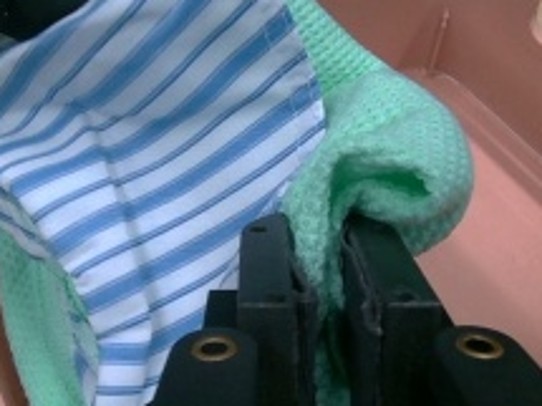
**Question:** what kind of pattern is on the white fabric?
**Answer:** it has blue stripes of different widths running across it.

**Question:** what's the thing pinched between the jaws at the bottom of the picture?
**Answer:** a green textured cloth

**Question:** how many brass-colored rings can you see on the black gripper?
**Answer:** there are two of them.

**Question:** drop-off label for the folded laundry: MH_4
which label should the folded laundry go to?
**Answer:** it should go to MH_4.

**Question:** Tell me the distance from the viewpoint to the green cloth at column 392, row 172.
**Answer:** 3.8 inches

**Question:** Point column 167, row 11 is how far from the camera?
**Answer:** 4.3 inches

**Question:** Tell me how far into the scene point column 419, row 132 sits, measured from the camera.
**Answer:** 3.9 inches

